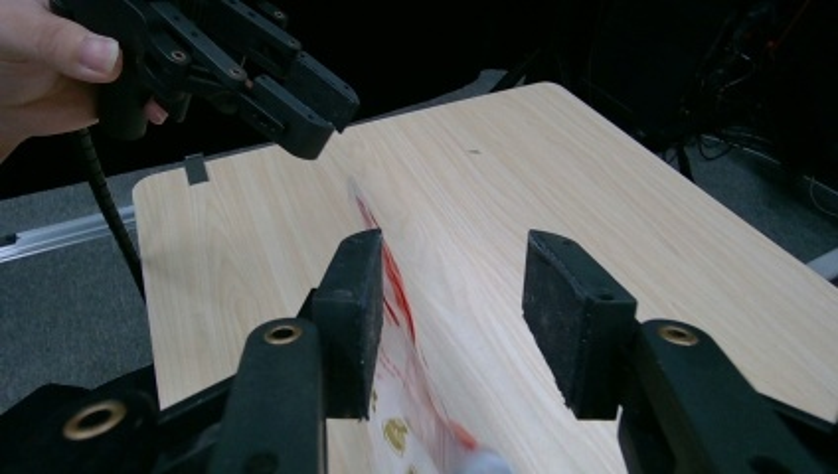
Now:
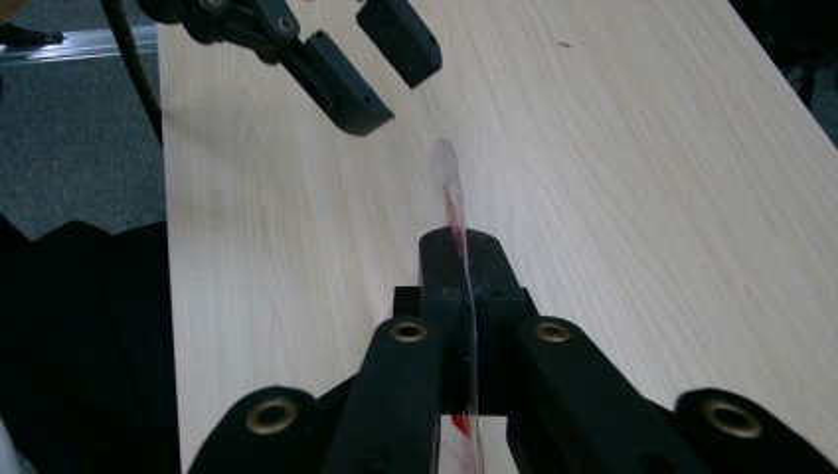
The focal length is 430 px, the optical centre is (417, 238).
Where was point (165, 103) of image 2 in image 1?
[143, 252]
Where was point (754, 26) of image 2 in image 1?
[626, 126]
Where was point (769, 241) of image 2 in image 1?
[678, 264]
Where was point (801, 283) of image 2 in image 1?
[714, 291]
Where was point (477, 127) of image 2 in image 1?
[419, 223]
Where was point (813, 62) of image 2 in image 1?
[679, 143]
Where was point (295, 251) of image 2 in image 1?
hidden
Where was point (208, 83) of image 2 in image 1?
[182, 230]
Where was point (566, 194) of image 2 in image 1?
[505, 260]
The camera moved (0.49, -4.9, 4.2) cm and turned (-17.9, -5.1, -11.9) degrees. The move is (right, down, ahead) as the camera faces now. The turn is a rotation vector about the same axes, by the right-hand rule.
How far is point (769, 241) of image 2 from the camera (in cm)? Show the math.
Same point in image 1: (678, 264)
Lens distortion: small
With the camera's turn undone = (678, 264) rotated by (17.9, 5.1, 11.9) degrees = (739, 188)
Disparity in y = 188 − 241 = -53 px
Pixels from centre = 188 − 238 = -50 px
Depth = (focal length × move down − pixels from centre × move ahead) ÷ disparity = (430 × (-4.9) − (-50) × 4.2) ÷ (-53) = (-2107 − (-210)) ÷ (-53) = -1897 ÷ (-53) = 35.8 cm
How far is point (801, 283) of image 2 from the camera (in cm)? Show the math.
Same point in image 1: (714, 291)
Lens distortion: small
With the camera's turn undone = (714, 291) rotated by (17.9, 5.1, 11.9) degrees = (765, 224)
Disparity in y = 224 − 283 = -59 px
Pixels from centre = 224 − 238 = -14 px
Depth = (focal length × move down − pixels from centre × move ahead) ÷ disparity = (430 × (-4.9) − (-14) × 4.2) ÷ (-59) = (-2107 − (-58.8)) ÷ (-59) = -2048.2 ÷ (-59) = 34.7 cm
